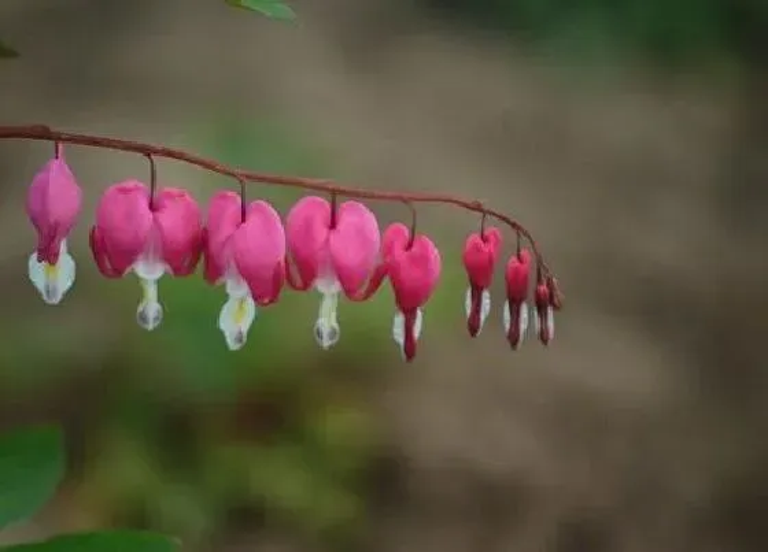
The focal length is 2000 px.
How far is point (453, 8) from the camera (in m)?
0.529
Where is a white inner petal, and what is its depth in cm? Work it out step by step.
Location: (236, 317)
Endpoints: (233, 349), (236, 282)
Apparent size = √((236 - 233)² + (349 - 282)²) = 67 px
Actual size ≈ 1.4 cm
Depth = focal length × actual size / apparent size = 2000 × 1.4 / 67 = 41.8 cm
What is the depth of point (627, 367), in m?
0.543
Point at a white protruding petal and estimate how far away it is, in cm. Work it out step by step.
Location: (52, 276)
Endpoints: (44, 300), (65, 240)
Apparent size = √((65 - 44)² + (300 - 240)²) = 64 px
Actual size ≈ 1.3 cm
Depth = focal length × actual size / apparent size = 2000 × 1.3 / 64 = 40.6 cm
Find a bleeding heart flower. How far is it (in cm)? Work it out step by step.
Location: (52, 228)
Endpoints: (51, 303), (58, 145)
Apparent size = √((58 - 51)² + (303 - 145)²) = 158 px
Actual size ≈ 3.2 cm
Depth = focal length × actual size / apparent size = 2000 × 3.2 / 158 = 40.5 cm
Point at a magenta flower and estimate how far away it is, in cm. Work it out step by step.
Location: (243, 260)
Endpoints: (239, 195), (243, 345)
Apparent size = √((243 - 239)² + (345 - 195)²) = 150 px
Actual size ≈ 3.1 cm
Depth = focal length × actual size / apparent size = 2000 × 3.1 / 150 = 41.3 cm
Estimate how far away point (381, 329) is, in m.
0.523
